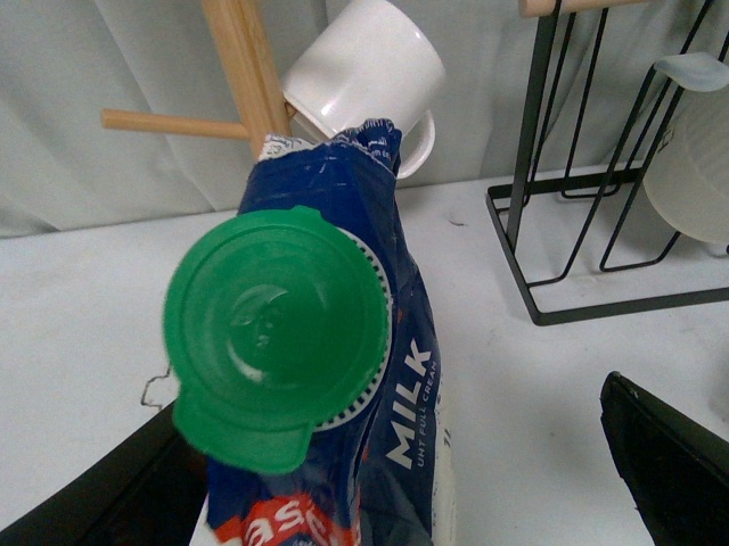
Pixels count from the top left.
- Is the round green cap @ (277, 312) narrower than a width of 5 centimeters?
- Yes
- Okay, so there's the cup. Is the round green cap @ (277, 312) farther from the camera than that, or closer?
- Closer
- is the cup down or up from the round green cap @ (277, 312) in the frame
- Up
